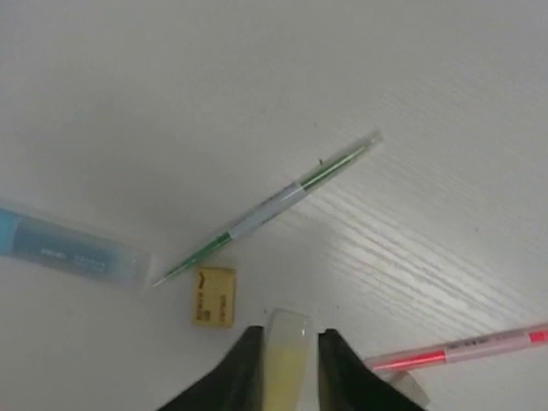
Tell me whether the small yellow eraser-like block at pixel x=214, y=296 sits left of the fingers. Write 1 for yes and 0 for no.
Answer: 1
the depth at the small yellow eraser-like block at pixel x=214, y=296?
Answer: Roughly 28.1 cm
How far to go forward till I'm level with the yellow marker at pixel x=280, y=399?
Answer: Roughly 5.0 cm
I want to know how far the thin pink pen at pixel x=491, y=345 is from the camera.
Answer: Roughly 28.6 cm
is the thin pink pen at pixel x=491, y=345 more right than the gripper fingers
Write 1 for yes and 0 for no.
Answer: 1
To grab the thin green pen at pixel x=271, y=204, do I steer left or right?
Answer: Left
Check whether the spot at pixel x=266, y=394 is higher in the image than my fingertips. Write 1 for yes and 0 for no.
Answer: 0
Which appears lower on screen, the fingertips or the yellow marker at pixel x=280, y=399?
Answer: The yellow marker at pixel x=280, y=399
